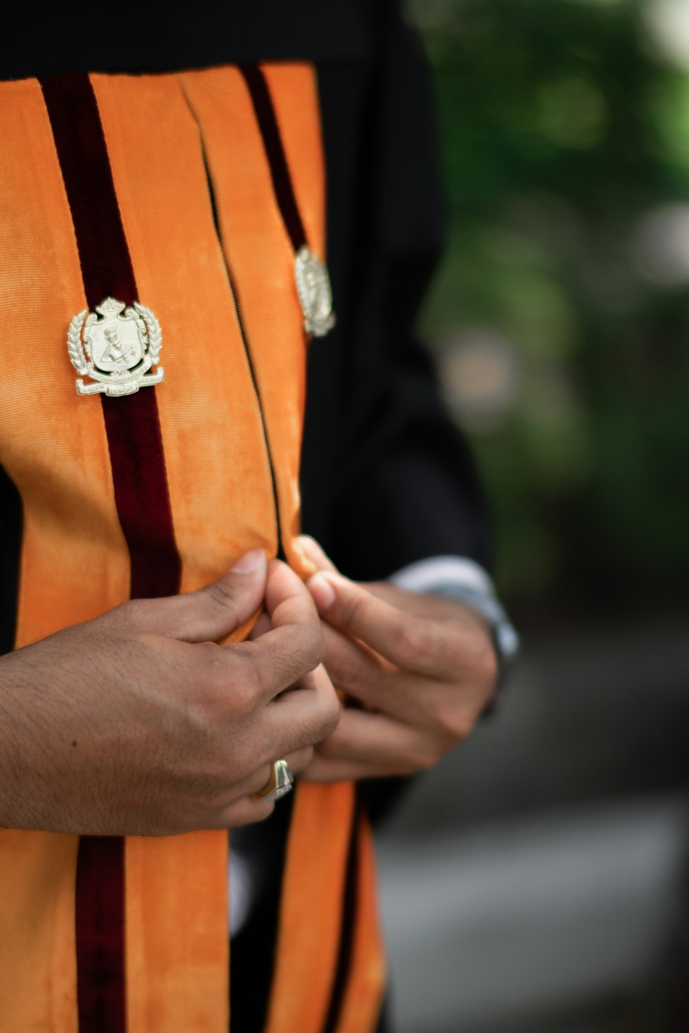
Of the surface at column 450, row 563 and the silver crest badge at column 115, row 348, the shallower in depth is the silver crest badge at column 115, row 348.
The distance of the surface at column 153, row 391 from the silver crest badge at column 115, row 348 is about 2.7 centimeters.
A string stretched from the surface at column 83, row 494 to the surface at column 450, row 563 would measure 26.8 centimeters.
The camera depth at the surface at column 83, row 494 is 58.8 centimeters.
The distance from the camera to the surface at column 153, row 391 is 59.7 centimeters.
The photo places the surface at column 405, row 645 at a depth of 66.5 centimeters.
